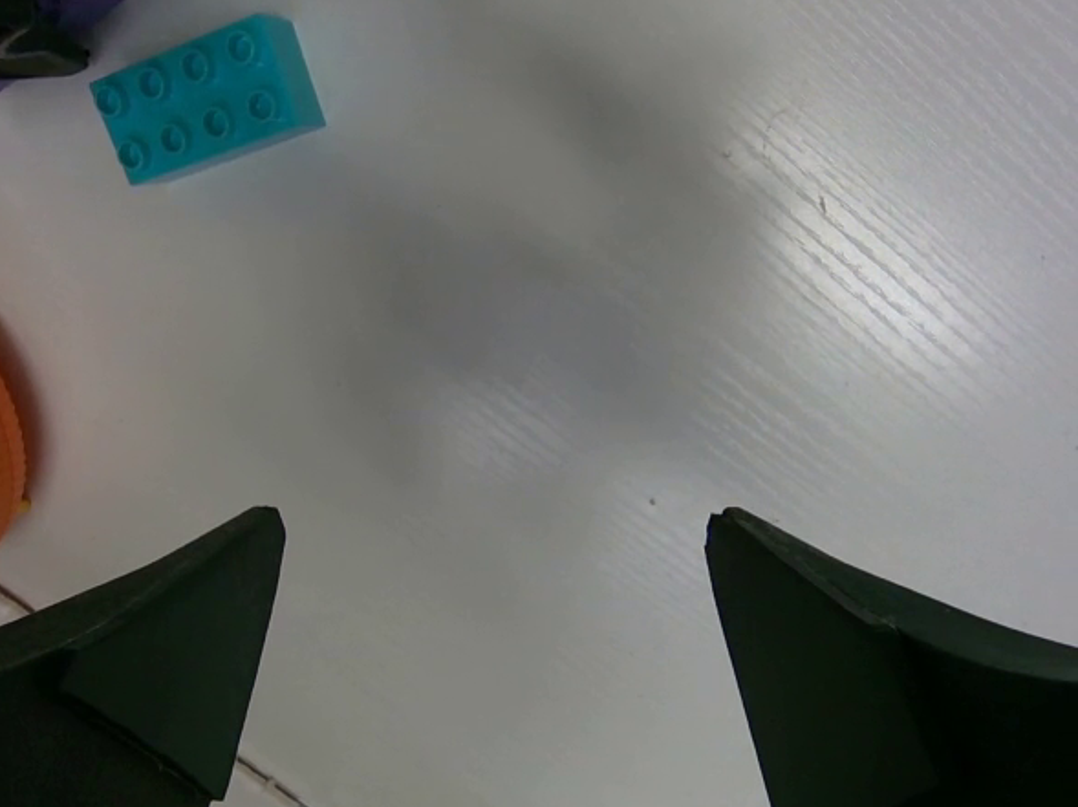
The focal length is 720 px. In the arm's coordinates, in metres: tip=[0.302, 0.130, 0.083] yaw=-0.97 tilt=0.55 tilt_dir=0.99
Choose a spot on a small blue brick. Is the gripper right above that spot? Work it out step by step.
Small blue brick: pixel (229, 94)
Going straight down, the gripper lands at: (561, 381)
Offset right in the picture ~ -0.097 m
Offset up in the picture ~ 0.088 m
Picture right, in the arm's axes = (cos(yaw), sin(yaw)) = (cos(-0.97), sin(-0.97)) = (0.565, -0.825)
Picture up, in the arm's axes = (-sin(yaw), cos(yaw)) = (0.825, 0.565)
Move = offset right * picture right + offset up * picture up = -0.097 * (0.565, -0.825) + 0.088 * (0.825, 0.565) = (0.018, 0.130) m
New position = tip + move = (0.302, 0.130) + (0.018, 0.130) = (0.320, 0.260) m
Distance to move = sqrt(0.018**2 + 0.130**2) = 0.131 m
Lined up (within 0.02 m)? 0.131 >= 0.02, so no
